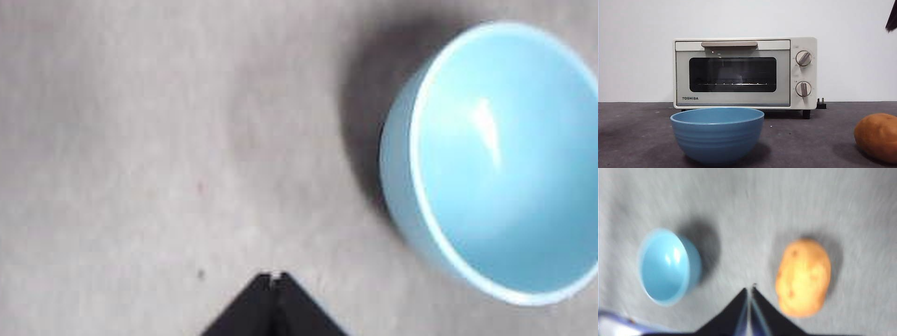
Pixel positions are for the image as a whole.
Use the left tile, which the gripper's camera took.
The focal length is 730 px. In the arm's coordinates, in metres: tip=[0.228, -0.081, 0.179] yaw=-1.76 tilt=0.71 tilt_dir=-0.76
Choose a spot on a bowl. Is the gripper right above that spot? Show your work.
Bowl: at (508, 162)
Spot straight below the gripper: (80, 323)
Error right in the picture ≈ 0.209 m
Error up in the picture ≈ 0.078 m
Picture right, in the arm's axes = (cos(yaw), sin(yaw)) = (cos(-1.76), sin(-1.76)) = (-0.188, -0.982)
Picture up, in the arm's axes = (-sin(yaw), cos(yaw)) = (0.982, -0.188)
Move = error right · picture right + error up · picture up = 0.209 · (-0.188, -0.982) + 0.078 · (0.982, -0.188) = (0.037, -0.220) m
Target = tip + move = (0.228, -0.081) + (0.037, -0.220) = (0.265, -0.301) m
Distance to move = √(0.037² + (-0.220)²) = 0.223 m
Lined up (within 0.02 m)? 0.223 ≥ 0.02, so no
